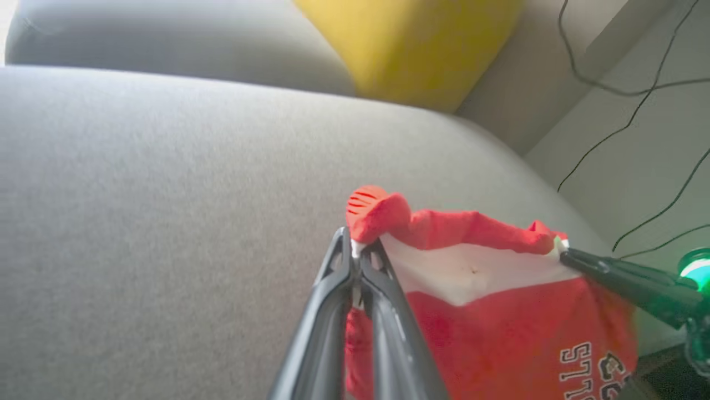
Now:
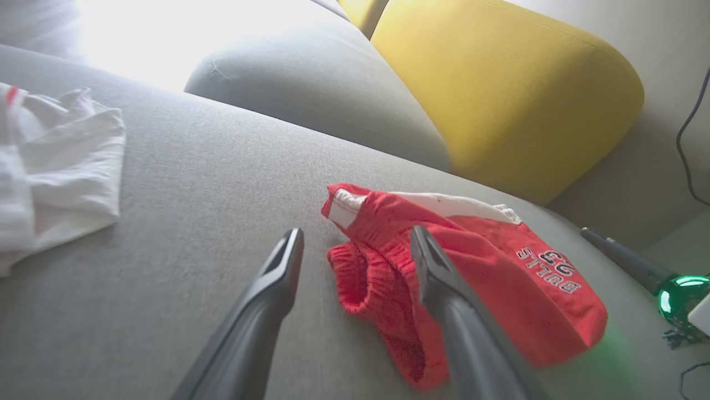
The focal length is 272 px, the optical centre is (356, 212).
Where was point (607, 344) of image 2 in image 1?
hidden
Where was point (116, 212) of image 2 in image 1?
out of view
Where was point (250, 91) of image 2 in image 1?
[83, 43]
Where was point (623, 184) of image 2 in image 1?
[516, 75]
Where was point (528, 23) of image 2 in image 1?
out of view
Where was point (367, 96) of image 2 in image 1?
[240, 23]
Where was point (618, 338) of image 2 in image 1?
[507, 217]
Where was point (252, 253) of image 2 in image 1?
[80, 232]
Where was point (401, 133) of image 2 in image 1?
[290, 60]
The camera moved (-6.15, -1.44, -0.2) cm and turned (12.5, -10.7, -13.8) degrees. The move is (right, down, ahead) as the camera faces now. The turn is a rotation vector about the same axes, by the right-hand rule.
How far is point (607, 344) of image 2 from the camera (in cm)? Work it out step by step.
In image 1: hidden, so can't triangulate
Depth by eye ≈ 28.6 cm
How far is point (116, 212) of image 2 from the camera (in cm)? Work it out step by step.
In image 1: out of view, so can't triangulate
Depth by eye ≈ 14.4 cm
